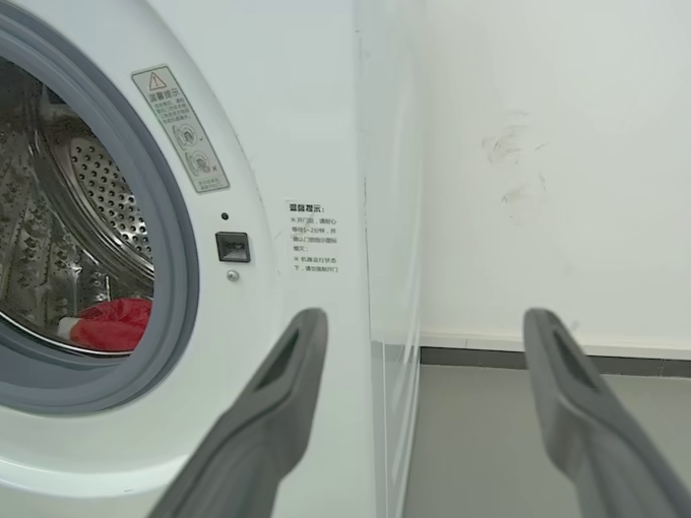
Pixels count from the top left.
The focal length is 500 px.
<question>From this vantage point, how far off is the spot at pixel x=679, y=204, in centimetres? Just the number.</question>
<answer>85.4</answer>
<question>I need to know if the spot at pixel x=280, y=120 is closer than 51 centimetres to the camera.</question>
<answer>Yes</answer>
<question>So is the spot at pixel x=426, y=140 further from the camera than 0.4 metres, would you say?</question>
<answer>Yes</answer>
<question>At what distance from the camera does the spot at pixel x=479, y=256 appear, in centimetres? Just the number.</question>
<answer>98.2</answer>
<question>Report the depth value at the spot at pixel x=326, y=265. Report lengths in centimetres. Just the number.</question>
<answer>34.8</answer>
